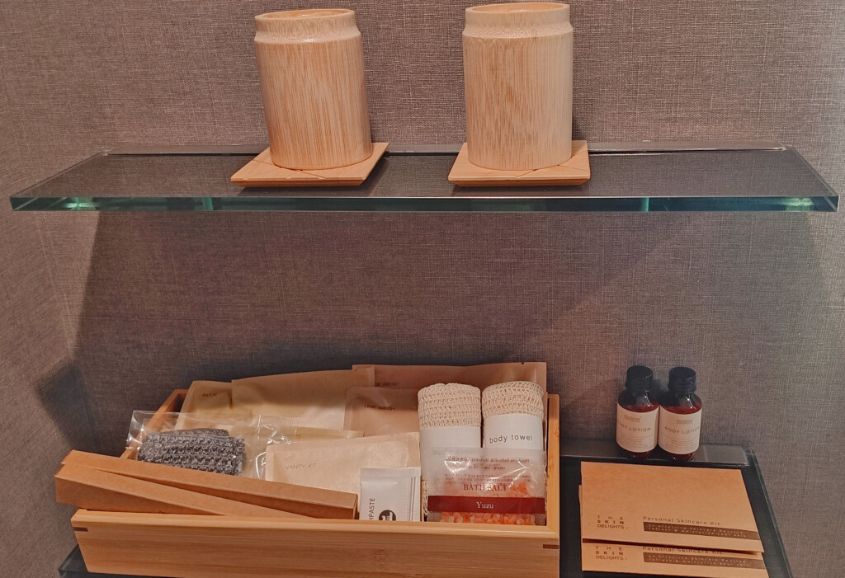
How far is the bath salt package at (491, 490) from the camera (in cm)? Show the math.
Endpoints: (423, 484), (546, 487)
True size: about 12.4 cm
Apparent size = sqrt((546 - 423)^2 + (487 - 484)^2) = 123 px
Focal length: about 750 px
Distance from the camera = focal length * true size / apparent size = 750 * 12.4 / 123 = 75.6 cm
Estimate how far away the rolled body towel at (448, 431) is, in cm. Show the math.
Endpoints: (418, 392), (424, 515)
True size: about 13.4 cm
Apparent size = sqrt((424 - 418)^2 + (515 - 392)^2) = 123 px
Distance from the camera = focal length * true size / apparent size = 750 * 13.4 / 123 = 81.7 cm
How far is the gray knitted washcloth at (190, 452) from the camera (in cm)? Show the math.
Endpoints: (141, 440), (245, 455)
True size: about 11.7 cm
Apparent size = sqrt((245 - 141)^2 + (455 - 440)^2) = 105 px
Distance from the camera = focal length * true size / apparent size = 750 * 11.7 / 105 = 83.6 cm
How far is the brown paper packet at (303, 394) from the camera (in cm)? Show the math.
Endpoints: (231, 397), (374, 384)
True size: about 17.5 cm
Apparent size = sqrt((374 - 231)^2 + (397 - 384)^2) = 144 px
Distance from the camera = focal length * true size / apparent size = 750 * 17.5 / 144 = 91.1 cm
